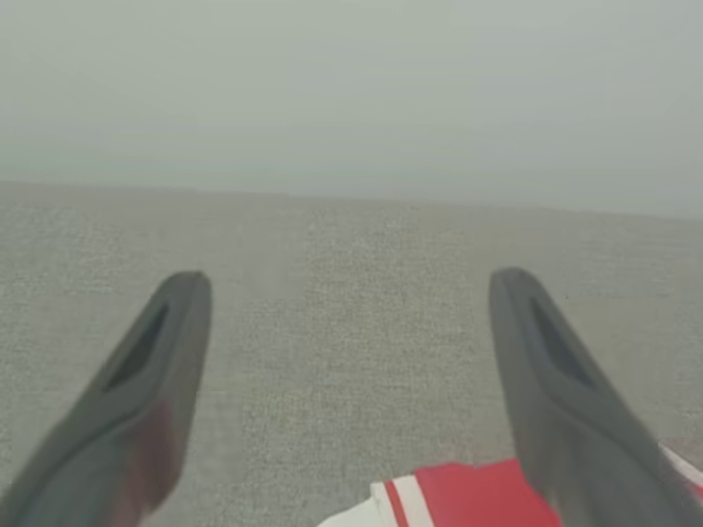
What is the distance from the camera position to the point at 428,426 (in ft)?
0.965

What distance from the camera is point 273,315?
1.153 feet

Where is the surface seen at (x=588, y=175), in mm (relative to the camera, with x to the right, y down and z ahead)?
(227, -86, 666)

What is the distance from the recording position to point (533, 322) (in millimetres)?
91

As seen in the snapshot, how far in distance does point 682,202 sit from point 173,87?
1.627ft

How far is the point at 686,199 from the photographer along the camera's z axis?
26.91 inches

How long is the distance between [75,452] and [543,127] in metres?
0.617

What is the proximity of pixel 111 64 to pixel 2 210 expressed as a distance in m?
0.213

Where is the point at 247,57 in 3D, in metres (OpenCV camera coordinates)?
(-0.088, -0.177, 0.598)

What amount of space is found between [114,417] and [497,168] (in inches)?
24.19

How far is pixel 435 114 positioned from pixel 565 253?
0.250 metres

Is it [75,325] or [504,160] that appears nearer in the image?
[75,325]

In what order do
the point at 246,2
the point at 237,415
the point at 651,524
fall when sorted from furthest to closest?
the point at 246,2, the point at 237,415, the point at 651,524

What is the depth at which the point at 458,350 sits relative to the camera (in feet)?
1.103

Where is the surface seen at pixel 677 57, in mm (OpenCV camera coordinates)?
(288, -183, 604)

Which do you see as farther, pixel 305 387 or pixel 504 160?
pixel 504 160

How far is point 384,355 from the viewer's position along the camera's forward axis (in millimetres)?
330

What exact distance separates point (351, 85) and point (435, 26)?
0.087 metres

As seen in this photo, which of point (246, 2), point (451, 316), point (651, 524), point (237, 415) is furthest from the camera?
point (246, 2)

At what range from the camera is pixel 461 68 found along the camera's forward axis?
1.991 feet

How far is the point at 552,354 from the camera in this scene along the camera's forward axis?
0.086 m

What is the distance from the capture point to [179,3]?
1.878 feet
